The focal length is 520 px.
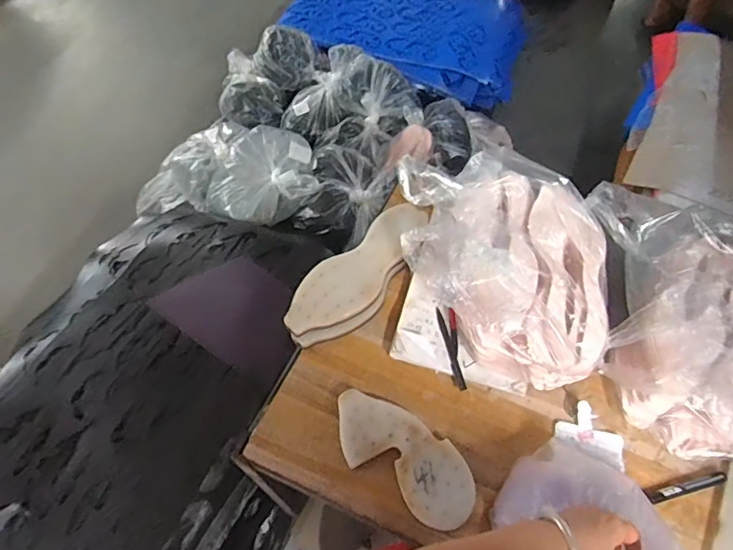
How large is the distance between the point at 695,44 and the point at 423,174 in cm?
131.8

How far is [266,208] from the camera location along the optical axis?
4.435 feet

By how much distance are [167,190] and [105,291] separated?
48.1cm

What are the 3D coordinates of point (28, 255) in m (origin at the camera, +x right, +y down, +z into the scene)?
(-1.274, -0.072, 2.001)

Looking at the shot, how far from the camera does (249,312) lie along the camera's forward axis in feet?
3.63

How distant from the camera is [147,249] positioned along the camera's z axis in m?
1.25

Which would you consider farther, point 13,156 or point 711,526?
point 13,156

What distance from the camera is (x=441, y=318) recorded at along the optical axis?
78.7cm

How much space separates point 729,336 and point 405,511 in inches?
18.69

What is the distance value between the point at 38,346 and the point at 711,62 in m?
1.90

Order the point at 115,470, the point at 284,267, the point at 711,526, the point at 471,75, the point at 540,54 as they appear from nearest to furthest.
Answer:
the point at 711,526 < the point at 115,470 < the point at 284,267 < the point at 471,75 < the point at 540,54

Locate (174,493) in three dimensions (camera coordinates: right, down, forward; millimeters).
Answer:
(-348, 398, 956)

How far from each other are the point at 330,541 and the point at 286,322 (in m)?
0.47

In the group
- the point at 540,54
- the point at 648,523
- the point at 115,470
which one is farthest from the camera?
the point at 540,54

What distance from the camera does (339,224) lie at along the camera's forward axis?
52.36 inches

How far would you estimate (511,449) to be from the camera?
0.70 meters

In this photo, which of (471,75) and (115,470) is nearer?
(115,470)

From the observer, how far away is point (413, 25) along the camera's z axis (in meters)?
1.97

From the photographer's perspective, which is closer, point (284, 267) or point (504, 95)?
point (284, 267)

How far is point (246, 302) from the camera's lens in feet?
3.69

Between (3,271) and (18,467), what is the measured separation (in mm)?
1278

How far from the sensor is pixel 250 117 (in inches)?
69.39

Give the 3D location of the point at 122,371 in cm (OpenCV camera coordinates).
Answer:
(-48.5, 19.3, 105.1)
